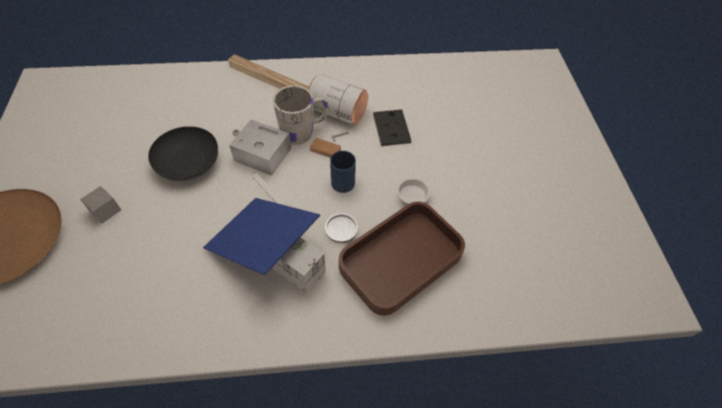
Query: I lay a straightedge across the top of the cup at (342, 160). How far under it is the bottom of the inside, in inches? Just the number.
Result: 2.4
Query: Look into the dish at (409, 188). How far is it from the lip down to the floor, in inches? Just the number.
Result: 0.6
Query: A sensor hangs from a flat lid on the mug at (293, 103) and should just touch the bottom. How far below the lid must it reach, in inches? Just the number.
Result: 3.5
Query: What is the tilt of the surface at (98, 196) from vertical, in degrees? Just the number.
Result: 90
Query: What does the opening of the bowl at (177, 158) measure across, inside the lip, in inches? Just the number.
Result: 5.0
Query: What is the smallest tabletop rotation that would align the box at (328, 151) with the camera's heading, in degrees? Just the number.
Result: 70
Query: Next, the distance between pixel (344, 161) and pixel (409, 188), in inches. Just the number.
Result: 5.3
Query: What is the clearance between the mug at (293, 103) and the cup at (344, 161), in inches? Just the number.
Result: 3.8
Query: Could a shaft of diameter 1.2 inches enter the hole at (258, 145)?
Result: no
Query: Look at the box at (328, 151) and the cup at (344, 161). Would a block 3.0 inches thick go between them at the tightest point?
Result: no
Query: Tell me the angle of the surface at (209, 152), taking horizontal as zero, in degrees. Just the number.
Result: 27
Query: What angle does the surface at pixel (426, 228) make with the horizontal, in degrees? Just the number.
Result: 0
